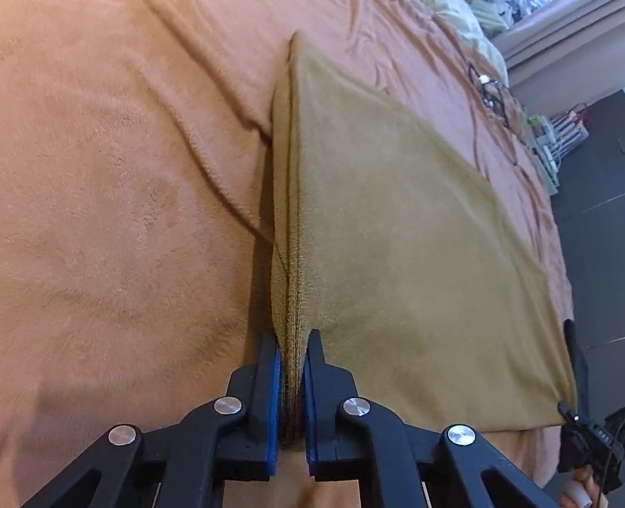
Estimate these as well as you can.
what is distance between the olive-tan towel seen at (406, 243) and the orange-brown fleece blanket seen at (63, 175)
about 22.4 centimetres

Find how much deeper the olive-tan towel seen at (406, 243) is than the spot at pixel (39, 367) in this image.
about 15.0 centimetres

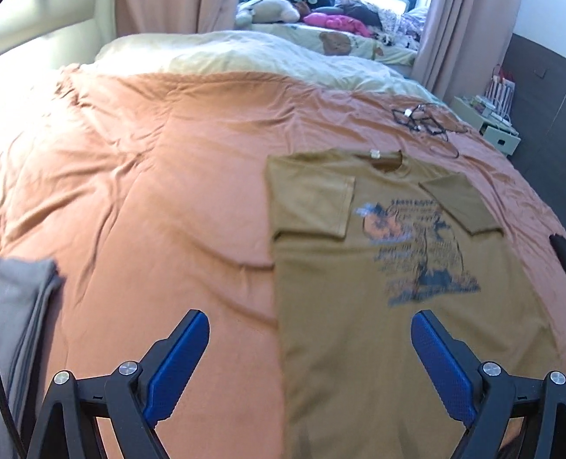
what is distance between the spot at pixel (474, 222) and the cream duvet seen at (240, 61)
about 85.5 centimetres

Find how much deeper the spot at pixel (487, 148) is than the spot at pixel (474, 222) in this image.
about 31.1 centimetres

